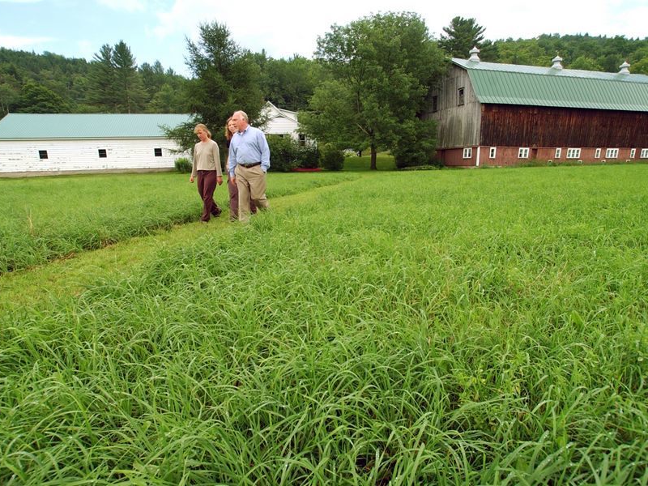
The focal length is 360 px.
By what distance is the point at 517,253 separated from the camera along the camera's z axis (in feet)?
13.2

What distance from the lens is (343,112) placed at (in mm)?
30426

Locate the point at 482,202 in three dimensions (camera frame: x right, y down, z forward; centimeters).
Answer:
(320, -81, 721)

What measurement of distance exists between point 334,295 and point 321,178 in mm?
16124

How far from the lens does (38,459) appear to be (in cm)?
152

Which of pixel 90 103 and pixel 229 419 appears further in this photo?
pixel 90 103

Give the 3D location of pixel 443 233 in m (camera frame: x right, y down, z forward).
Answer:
(1.60, -0.12, 4.80)

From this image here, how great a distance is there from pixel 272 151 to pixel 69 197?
19.4 metres

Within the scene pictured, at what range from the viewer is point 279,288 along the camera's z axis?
10.4 feet

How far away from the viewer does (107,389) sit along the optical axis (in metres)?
2.03

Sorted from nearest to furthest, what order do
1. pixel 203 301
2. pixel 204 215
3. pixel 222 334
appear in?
pixel 222 334 → pixel 203 301 → pixel 204 215

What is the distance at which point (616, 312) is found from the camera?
2.43 meters

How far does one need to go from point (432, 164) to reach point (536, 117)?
330 inches

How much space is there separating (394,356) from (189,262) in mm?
2907

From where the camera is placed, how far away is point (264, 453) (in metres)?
1.63

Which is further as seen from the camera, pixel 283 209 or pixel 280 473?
pixel 283 209

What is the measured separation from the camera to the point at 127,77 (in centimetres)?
7314

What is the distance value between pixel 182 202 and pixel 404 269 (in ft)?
23.7

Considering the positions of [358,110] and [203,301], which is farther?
[358,110]

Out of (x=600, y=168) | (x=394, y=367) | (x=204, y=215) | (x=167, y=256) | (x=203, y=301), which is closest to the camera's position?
(x=394, y=367)

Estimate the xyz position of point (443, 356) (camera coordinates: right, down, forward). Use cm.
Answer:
(66, 63, 199)

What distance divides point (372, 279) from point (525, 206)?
15.3 feet

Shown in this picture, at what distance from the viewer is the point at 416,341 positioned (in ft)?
7.24
